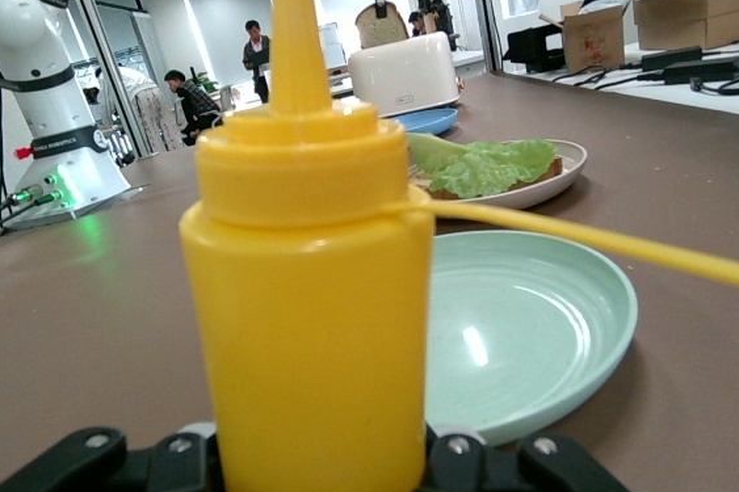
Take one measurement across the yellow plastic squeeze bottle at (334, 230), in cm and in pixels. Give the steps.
Real span ≈ 4.4 cm
Edge pixels: (181, 230), (433, 230)
Span in pixels = 433 - 181 = 252 px
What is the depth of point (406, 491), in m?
0.096
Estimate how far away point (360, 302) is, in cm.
8.3
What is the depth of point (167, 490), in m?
0.095
